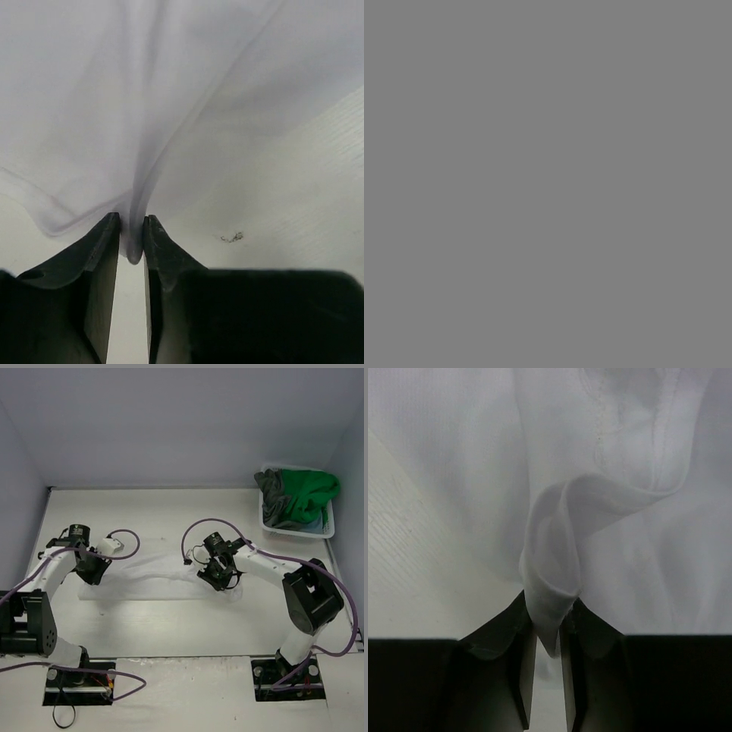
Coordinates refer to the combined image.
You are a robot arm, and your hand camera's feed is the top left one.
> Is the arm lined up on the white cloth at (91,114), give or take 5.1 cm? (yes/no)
Yes.
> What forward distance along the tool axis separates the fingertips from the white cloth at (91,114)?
0.062 m.
